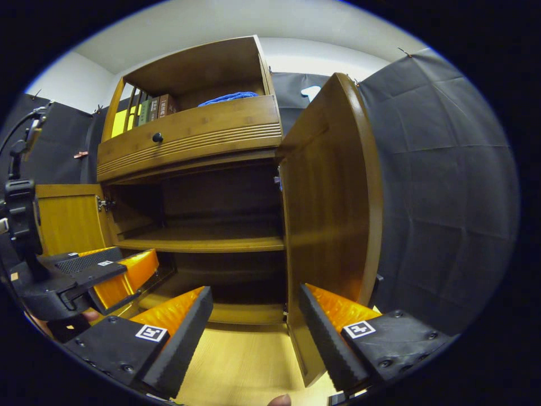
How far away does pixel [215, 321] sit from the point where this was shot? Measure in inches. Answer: Close to 16 in.
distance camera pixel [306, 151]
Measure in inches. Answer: The depth is 7 in.
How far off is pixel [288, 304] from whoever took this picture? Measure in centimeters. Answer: 35 cm or so.
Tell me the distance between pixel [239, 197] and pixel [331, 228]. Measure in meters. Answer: Just about 0.59 m.
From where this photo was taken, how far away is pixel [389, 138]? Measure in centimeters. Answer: 81 cm from the camera.
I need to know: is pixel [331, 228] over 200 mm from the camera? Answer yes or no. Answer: No.
